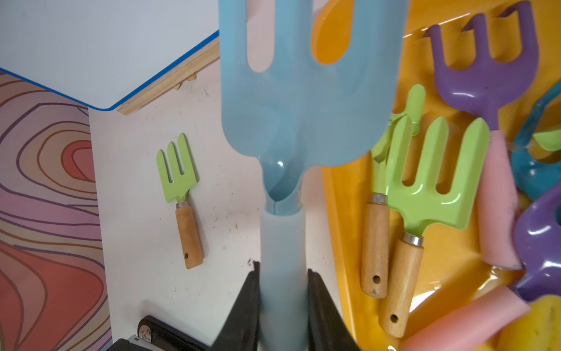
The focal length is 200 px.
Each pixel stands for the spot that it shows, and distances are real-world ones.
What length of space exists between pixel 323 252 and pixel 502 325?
0.143 m

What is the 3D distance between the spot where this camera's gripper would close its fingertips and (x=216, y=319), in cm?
23.7

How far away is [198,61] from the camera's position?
0.859 feet

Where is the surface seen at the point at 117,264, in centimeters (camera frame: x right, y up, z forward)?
(-29.3, -15.5, 35.2)

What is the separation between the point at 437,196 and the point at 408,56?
0.137 meters

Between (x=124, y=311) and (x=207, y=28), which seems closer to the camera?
(x=207, y=28)

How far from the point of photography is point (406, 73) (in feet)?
0.669

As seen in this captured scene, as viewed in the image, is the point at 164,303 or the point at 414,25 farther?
the point at 164,303

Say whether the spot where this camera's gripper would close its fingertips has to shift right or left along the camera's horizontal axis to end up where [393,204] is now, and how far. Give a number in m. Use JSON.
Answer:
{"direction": "right", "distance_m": 0.111}

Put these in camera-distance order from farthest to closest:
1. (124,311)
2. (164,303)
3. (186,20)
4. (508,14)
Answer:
(124,311), (164,303), (186,20), (508,14)

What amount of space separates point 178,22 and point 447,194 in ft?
1.080

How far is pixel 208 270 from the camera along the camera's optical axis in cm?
27.9

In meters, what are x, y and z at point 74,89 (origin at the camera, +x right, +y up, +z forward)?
(-0.301, 0.113, 0.285)

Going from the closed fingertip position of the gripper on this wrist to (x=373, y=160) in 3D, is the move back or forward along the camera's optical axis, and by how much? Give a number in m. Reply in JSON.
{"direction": "forward", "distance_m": 0.107}

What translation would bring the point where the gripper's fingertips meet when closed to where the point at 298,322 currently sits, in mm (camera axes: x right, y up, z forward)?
(7, -3, -20)

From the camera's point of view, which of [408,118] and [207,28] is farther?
[207,28]

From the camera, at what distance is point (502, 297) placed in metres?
0.149

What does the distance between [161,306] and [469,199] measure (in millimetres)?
410

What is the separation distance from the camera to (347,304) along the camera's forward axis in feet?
0.526

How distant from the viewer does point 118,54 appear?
0.252 m

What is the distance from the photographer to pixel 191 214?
0.285m

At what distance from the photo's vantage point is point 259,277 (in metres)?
0.080

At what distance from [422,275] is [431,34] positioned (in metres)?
0.219

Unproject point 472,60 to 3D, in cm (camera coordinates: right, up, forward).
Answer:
(18.2, 10.0, 18.6)

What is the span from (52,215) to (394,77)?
53.5cm

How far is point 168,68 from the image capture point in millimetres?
281

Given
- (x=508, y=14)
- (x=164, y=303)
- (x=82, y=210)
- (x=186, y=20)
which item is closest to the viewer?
(x=508, y=14)
